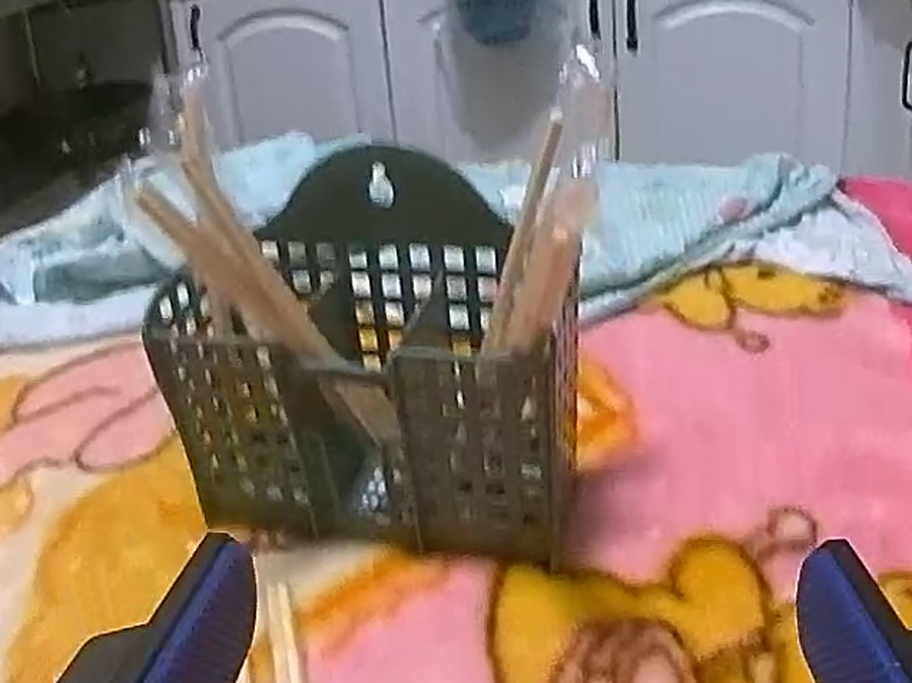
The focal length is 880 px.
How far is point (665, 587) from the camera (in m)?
0.352
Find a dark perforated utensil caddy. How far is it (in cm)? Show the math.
Position in the image: (387, 245)
Edges: (345, 537), (385, 146)
Apparent size = sqrt((385 - 345)**2 + (537 - 146)**2) = 393 px
Actual size ~ 17.2 cm
Depth = focal length * actual size / apparent size = 880 * 17.2 / 393 = 38.5 cm
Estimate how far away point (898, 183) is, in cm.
73.8
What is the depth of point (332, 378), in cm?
33.8
